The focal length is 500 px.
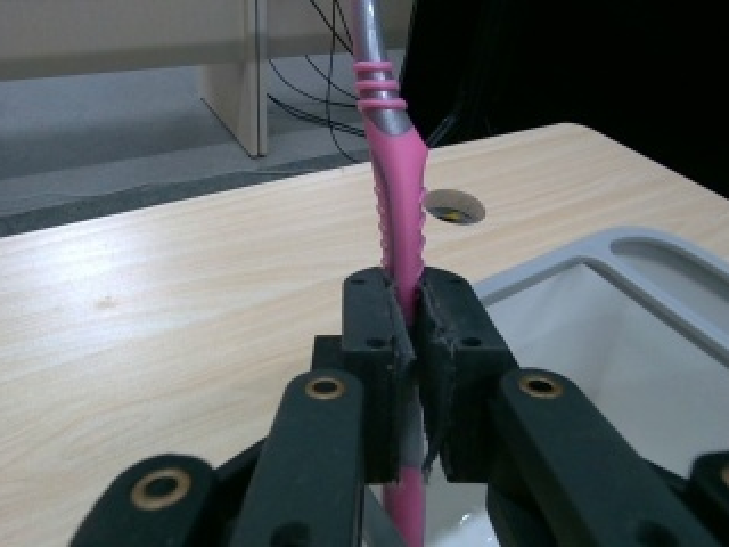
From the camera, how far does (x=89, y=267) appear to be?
0.291 metres

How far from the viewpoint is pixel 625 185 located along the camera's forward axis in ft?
1.520

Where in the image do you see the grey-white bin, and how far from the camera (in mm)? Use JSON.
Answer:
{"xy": [677, 331], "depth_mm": 148}

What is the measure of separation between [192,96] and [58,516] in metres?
2.069

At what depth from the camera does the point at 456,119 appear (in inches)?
55.31

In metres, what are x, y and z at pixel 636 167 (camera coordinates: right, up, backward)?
(0.273, 0.106, -0.495)

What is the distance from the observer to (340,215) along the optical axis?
1.198 ft

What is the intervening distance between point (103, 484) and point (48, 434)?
37 mm

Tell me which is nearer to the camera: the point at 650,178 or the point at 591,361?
the point at 591,361

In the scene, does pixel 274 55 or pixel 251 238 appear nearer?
pixel 251 238

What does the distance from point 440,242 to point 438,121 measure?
50.50 inches

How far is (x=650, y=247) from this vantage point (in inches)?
6.84

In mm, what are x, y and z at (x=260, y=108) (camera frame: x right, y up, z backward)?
(-332, 528, -1576)

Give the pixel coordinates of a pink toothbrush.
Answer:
(399,215)

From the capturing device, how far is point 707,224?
427 mm

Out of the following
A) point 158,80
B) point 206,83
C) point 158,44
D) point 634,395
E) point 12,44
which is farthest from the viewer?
point 158,80

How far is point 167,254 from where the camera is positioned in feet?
1.014

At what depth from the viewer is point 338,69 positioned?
6.373ft

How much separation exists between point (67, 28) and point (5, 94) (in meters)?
0.896
